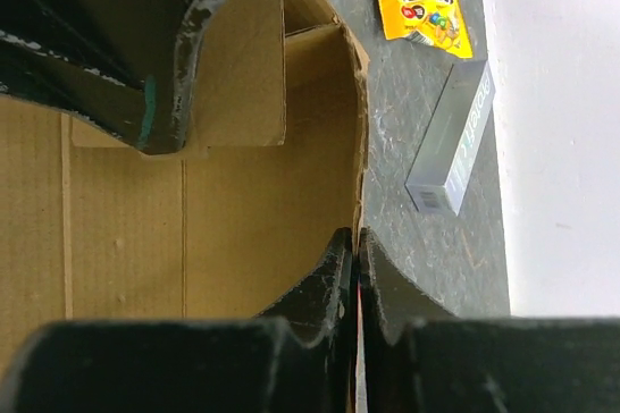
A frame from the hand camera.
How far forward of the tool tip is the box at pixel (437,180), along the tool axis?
approximately 0.162 m
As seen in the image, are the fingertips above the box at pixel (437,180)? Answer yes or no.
no
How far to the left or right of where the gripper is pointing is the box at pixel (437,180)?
right by 0.069 m
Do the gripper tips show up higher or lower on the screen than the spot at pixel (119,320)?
higher
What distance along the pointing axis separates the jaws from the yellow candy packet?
approximately 0.231 m
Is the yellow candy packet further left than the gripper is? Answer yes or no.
no
